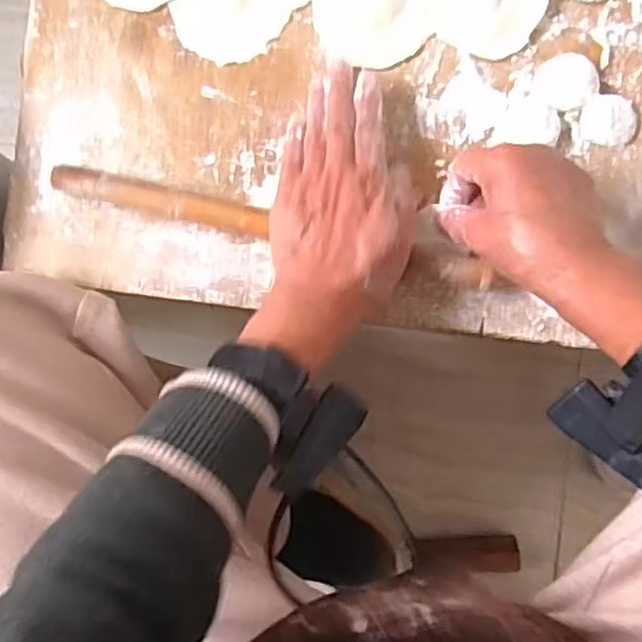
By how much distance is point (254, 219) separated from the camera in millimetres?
476

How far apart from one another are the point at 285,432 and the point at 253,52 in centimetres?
27.0

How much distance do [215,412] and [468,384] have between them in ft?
1.565

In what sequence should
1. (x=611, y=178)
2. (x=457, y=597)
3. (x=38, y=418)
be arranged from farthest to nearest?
(x=611, y=178)
(x=38, y=418)
(x=457, y=597)

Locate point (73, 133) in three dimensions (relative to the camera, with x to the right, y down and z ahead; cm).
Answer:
(-17.7, -13.5, 51.0)

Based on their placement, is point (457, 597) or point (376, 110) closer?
point (457, 597)

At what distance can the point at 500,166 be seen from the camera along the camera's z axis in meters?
0.398

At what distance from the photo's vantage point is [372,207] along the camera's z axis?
43.8 cm

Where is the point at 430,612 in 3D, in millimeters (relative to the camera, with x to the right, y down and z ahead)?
(56, 149, 370)

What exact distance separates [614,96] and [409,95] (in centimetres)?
13.2

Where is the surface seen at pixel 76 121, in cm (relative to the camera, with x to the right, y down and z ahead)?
(-17.5, -14.3, 51.0)

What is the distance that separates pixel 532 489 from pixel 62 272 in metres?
0.540

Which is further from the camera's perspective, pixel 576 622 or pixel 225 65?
pixel 225 65

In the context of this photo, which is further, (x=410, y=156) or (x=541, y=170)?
(x=410, y=156)

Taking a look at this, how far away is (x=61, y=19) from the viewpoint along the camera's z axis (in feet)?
1.689

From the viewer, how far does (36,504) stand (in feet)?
1.368

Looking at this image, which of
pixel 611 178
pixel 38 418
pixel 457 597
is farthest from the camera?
pixel 611 178

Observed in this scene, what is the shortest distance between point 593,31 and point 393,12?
13.2 centimetres

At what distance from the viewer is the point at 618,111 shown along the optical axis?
1.526 feet

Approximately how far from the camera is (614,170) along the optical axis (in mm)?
471

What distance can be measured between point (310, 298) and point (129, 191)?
15.9cm

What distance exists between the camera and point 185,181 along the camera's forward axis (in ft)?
1.644

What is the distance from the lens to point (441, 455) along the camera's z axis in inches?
31.29
